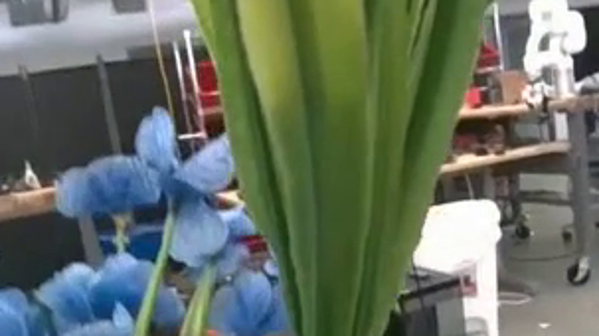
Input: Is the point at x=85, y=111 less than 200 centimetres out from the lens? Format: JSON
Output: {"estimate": false}
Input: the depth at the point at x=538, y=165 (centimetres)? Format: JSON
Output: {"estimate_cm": 354.9}
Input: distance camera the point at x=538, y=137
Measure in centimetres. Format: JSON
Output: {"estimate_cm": 363.5}
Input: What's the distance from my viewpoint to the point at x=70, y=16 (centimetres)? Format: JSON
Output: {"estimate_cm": 450.0}
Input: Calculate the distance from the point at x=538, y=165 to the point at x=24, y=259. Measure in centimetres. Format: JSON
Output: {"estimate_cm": 265.3}
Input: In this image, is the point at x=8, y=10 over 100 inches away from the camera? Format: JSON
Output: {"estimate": true}
